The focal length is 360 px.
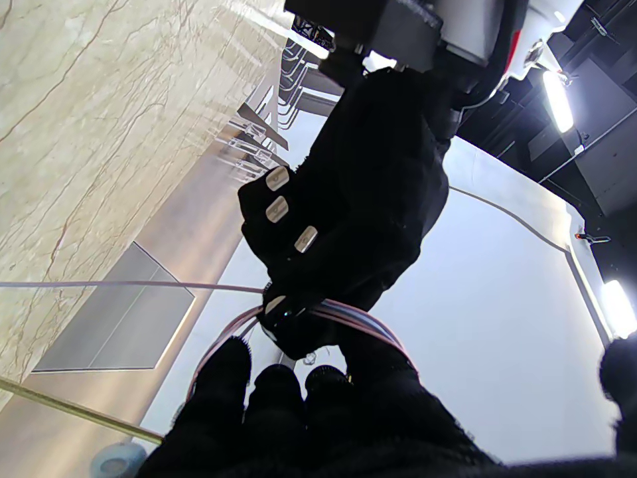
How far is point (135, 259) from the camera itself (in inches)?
22.11

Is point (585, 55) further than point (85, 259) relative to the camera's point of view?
Yes

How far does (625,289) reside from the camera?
7.918ft

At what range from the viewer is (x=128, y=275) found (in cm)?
54.6

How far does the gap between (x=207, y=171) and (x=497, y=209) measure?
930mm

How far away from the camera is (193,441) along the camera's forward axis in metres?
0.084

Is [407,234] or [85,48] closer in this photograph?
[407,234]

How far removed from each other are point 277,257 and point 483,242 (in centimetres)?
100.0

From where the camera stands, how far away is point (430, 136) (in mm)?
157

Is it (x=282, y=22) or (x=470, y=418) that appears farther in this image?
(x=282, y=22)

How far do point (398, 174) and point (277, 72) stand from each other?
0.973m

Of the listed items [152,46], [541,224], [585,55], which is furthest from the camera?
[585,55]

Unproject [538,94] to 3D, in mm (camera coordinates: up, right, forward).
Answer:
(1607, 2451, 3938)

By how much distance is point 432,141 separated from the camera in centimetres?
15.7

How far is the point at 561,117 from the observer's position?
323.5cm

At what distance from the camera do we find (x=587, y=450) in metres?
0.757

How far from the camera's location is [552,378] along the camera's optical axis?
2.762 ft

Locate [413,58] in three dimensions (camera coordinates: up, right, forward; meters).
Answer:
(0.062, 0.033, 0.123)

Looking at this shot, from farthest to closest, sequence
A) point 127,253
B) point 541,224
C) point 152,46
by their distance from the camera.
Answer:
point 541,224
point 127,253
point 152,46

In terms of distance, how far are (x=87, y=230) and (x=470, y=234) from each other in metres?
0.952

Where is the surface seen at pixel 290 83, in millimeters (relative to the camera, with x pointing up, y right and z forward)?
(467, -84, 1094)

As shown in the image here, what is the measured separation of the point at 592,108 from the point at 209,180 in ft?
12.827

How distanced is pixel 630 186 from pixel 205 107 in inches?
129.37
